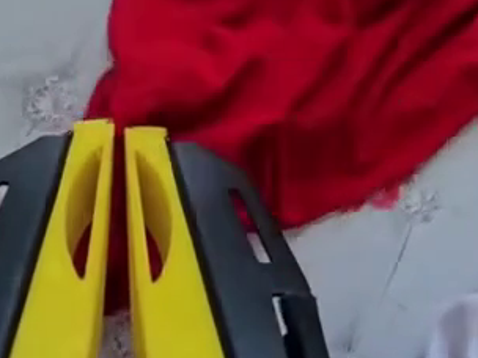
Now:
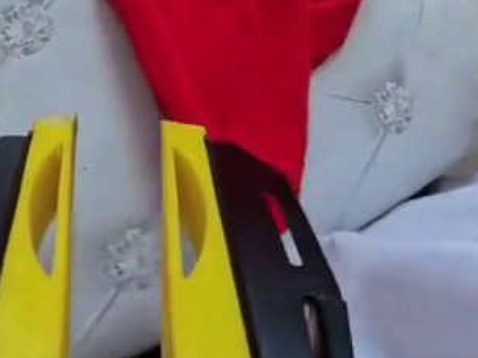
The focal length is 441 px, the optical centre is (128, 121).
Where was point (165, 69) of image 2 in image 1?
hidden
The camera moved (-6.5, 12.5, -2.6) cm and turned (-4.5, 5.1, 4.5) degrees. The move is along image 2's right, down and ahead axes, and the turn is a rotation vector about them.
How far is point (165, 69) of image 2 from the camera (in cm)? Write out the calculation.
Match in image 1: hidden, so can't triangulate
Depth by eye ≈ 23.9 cm
